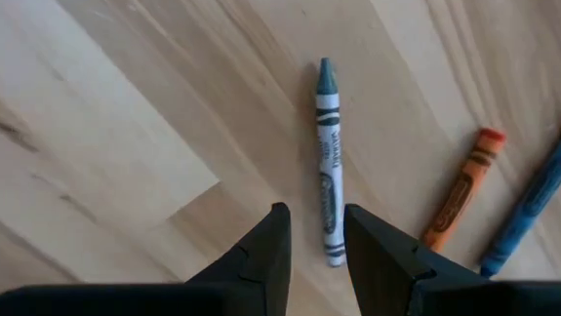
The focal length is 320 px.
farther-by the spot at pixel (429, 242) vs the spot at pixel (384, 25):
3.1cm.
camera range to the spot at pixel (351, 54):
11.7cm.
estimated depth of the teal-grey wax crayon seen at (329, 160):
12.7cm.
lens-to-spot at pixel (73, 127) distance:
12.6cm.
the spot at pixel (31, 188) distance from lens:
13.6cm.
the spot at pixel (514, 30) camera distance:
11.4cm.
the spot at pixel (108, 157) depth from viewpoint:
13.1cm.
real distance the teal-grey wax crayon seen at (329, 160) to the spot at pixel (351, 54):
4.2cm.
